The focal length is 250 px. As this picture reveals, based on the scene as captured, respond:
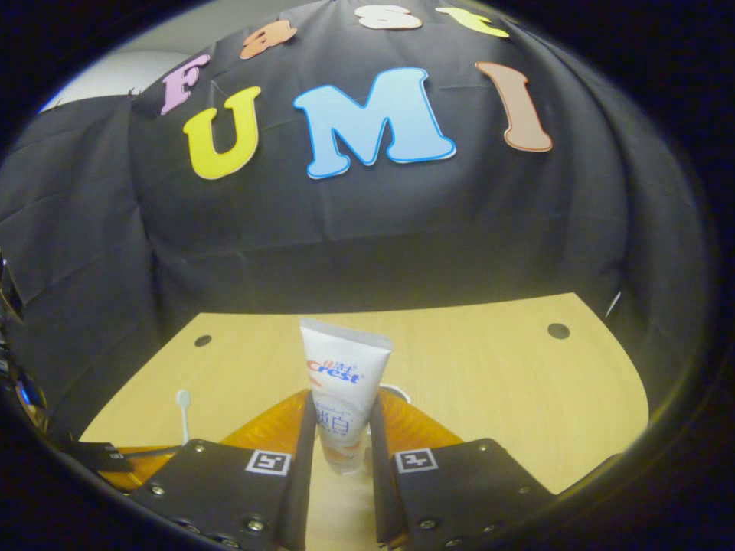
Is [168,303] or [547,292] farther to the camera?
[168,303]

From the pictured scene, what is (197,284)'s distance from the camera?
2.416 ft

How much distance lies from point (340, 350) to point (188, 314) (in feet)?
3.296

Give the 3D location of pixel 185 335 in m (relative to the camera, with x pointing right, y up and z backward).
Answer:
(-0.491, -0.185, -0.520)

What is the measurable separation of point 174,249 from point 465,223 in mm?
951

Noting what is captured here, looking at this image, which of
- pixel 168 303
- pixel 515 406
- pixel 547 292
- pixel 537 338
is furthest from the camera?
pixel 168 303

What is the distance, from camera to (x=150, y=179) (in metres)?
0.608

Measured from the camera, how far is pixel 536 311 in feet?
1.518

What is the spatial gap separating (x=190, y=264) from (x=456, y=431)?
92.4cm

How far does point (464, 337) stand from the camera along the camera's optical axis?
43.9 cm

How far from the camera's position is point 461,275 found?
579mm

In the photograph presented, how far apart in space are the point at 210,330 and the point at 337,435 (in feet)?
1.949

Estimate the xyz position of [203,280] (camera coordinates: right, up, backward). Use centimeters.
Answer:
(-57.0, -1.6, -72.5)

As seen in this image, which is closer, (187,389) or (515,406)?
(515,406)

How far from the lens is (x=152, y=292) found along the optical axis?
703 mm

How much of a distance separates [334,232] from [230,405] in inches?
19.29

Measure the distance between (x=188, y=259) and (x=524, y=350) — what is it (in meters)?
1.003

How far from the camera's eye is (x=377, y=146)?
1.665 ft

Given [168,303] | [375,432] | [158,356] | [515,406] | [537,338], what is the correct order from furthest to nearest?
1. [168,303]
2. [158,356]
3. [537,338]
4. [515,406]
5. [375,432]

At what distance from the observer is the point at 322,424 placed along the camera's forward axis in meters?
0.112

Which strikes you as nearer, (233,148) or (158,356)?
(158,356)

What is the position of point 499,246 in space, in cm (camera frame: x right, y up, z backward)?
(32.2, 8.0, -53.5)

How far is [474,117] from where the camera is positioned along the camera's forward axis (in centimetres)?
42.9
